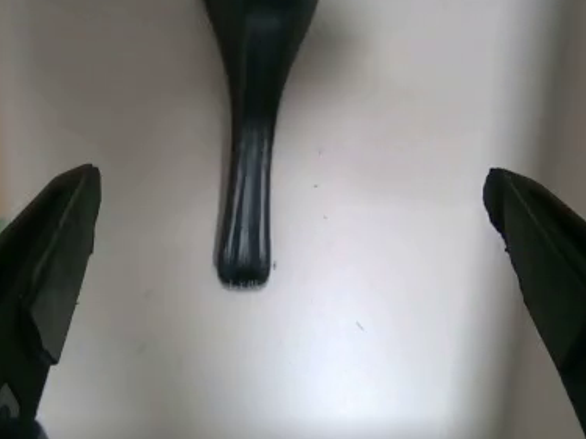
What depth does the camera see the spot at <450, 97> at, in cm? -> 22.3
Please tell me the depth of the spot at <455, 61> as seen from the camera. In cm, please. -> 21.8
What's the z-distance of the spot at <22, 25> from the camera, in cm? -> 19.0
